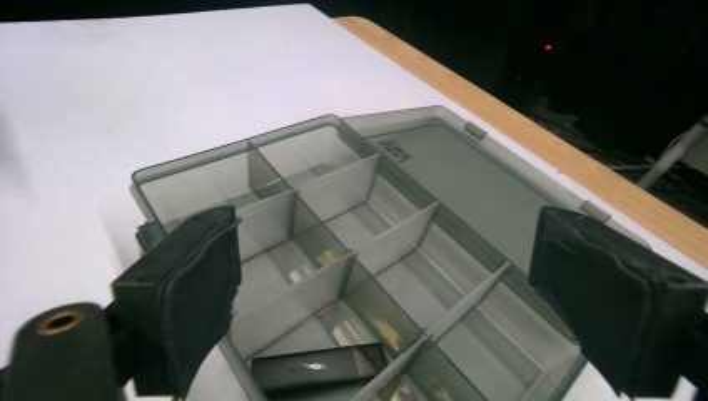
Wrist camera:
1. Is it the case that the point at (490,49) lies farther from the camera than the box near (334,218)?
Yes.
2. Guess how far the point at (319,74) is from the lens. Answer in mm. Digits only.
374
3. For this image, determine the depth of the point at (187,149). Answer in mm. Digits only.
259
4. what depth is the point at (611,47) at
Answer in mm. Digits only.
1563
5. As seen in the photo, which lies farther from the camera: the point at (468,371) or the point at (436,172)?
point at (436,172)
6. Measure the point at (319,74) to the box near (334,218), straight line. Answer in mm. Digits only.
199
